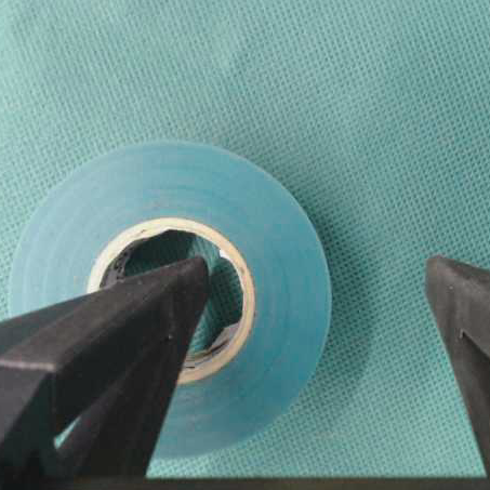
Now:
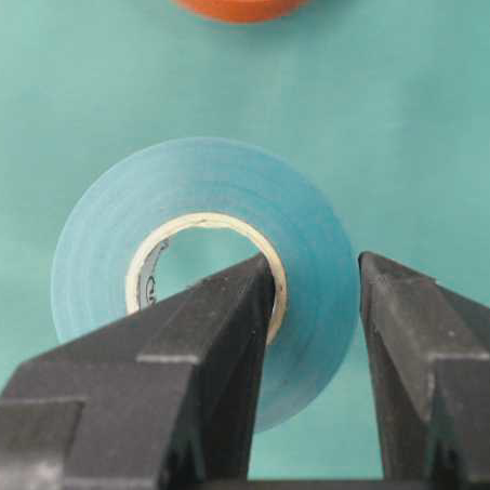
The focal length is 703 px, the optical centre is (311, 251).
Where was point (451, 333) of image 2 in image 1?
on the gripper
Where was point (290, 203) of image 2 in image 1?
moved
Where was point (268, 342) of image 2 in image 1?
moved
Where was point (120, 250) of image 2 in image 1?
moved
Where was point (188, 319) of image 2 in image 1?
on the gripper
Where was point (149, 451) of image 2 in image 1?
on the gripper
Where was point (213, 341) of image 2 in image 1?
on the gripper
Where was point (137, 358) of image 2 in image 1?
on the gripper
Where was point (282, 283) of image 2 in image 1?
moved
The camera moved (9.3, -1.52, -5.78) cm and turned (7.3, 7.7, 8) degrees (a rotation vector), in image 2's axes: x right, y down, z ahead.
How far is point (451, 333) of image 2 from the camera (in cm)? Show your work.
Match in image 1: it moves with the camera, so can't triangulate
Depth by eye ≈ 9.9 cm
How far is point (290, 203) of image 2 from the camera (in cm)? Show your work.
Match in image 1: it moved, so can't triangulate
Depth by eye ≈ 15.1 cm
